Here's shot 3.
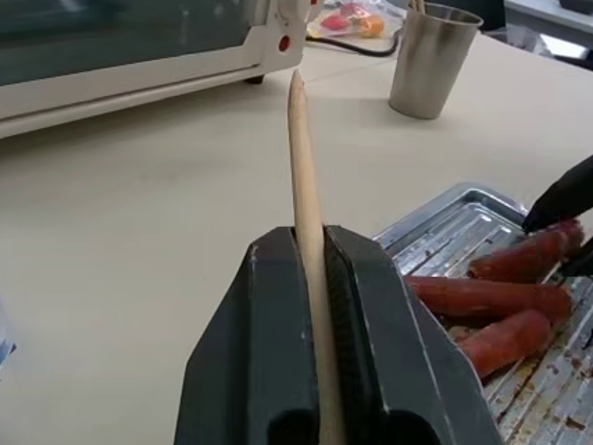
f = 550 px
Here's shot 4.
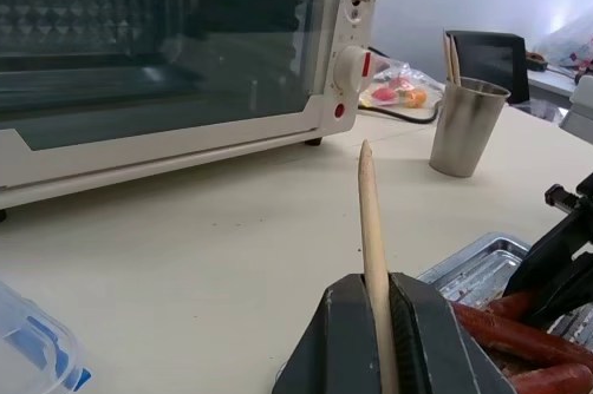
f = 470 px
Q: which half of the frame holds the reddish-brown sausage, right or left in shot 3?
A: right
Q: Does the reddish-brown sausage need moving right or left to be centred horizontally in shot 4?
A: left
